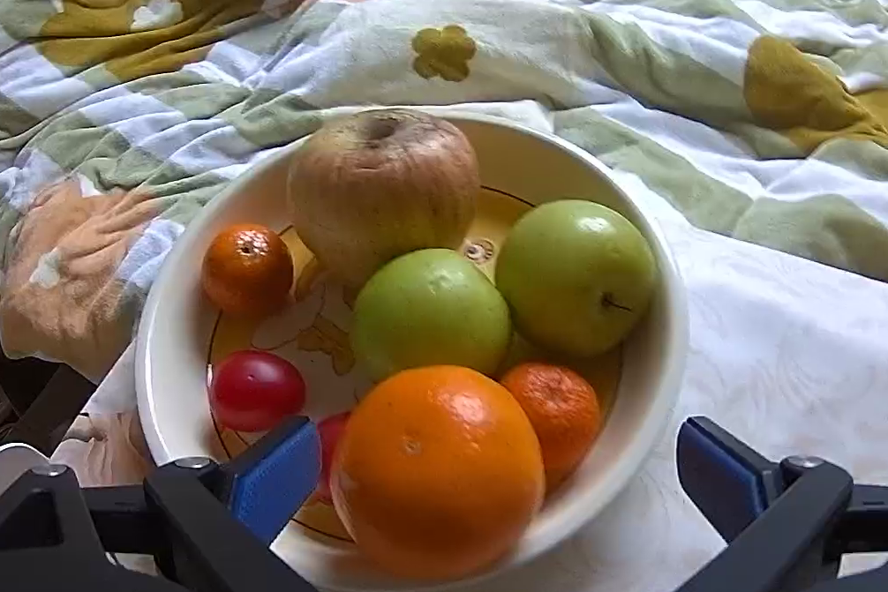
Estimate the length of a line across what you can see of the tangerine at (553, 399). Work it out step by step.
Actual size ≈ 3.3 cm
Endpoints: (536, 362), (580, 460)
Apparent size = √((580 − 536)² + (460 − 362)²) = 107 px
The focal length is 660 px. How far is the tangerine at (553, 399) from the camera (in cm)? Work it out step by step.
Depth = focal length × actual size / apparent size = 660 × 3.3 / 107 = 20.4 cm
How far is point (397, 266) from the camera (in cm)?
20.7
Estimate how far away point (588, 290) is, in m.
0.21
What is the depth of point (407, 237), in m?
0.22
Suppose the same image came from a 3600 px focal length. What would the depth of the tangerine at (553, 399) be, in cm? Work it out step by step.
Depth = focal length × actual size / apparent size = 3600 × 3.3 / 107 = 111.0 cm
